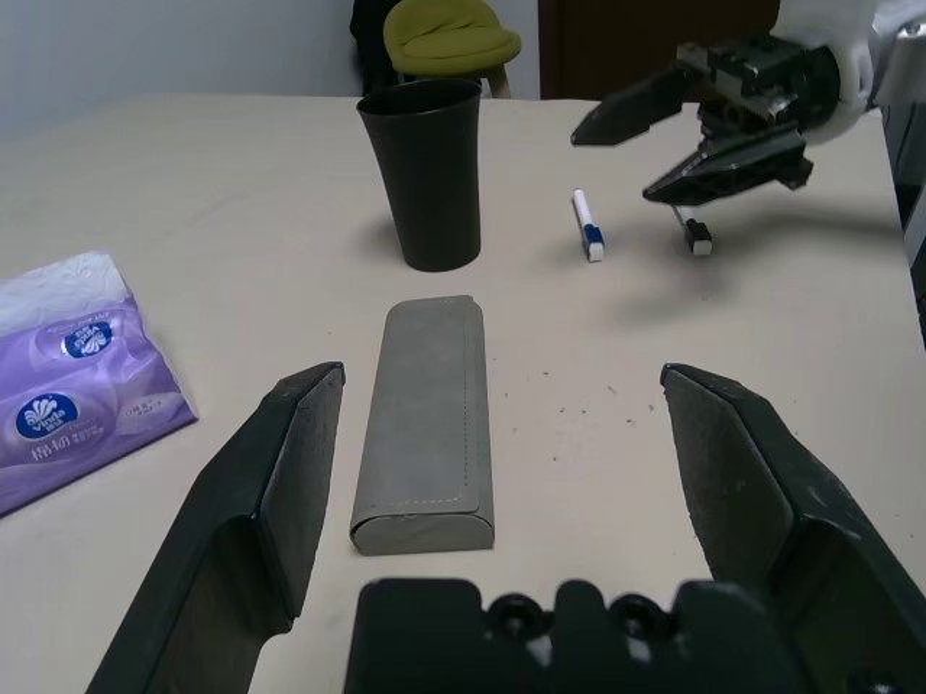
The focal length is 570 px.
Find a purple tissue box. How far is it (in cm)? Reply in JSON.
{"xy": [91, 393], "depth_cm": 27.4}
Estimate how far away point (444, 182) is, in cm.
37.0
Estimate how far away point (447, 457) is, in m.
0.243
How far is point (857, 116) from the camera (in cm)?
29.9
